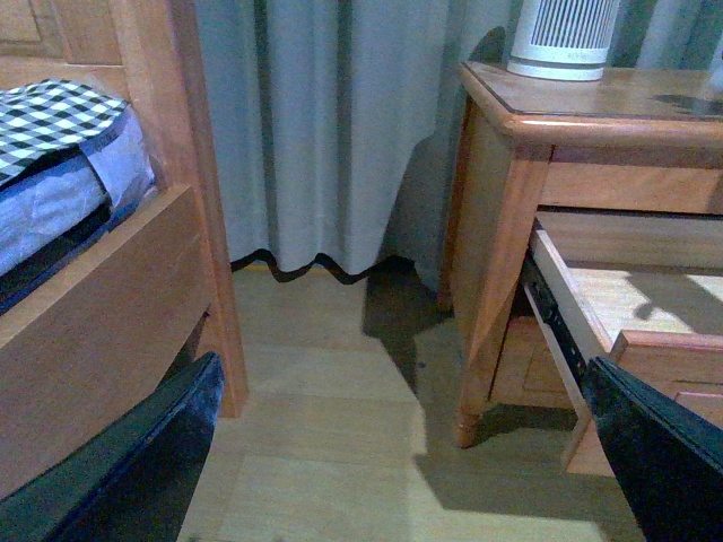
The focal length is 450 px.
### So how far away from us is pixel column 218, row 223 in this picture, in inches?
~22in

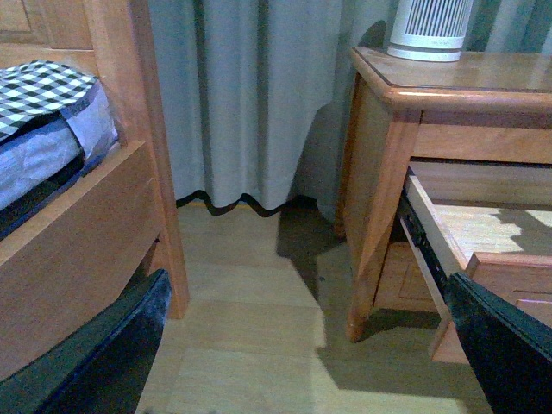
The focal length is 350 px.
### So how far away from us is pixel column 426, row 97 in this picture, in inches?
~16in

